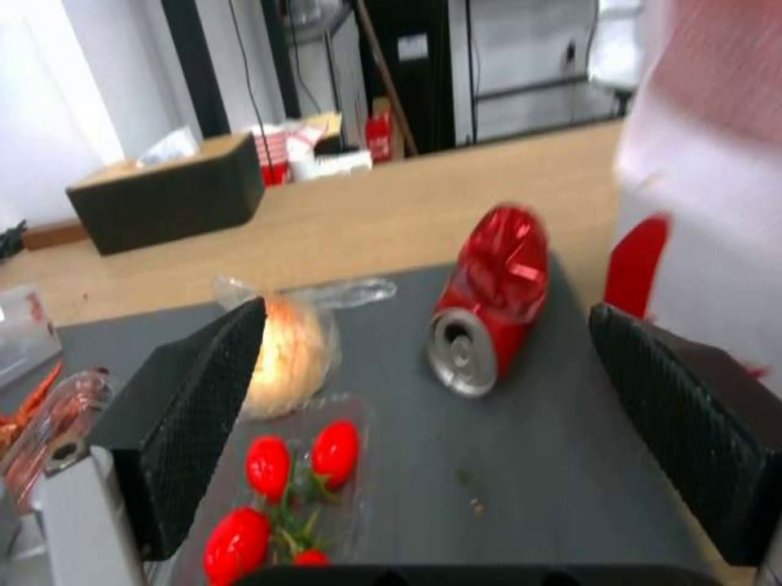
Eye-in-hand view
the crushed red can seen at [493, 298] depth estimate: 29.2 cm
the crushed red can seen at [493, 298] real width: 6.5 cm
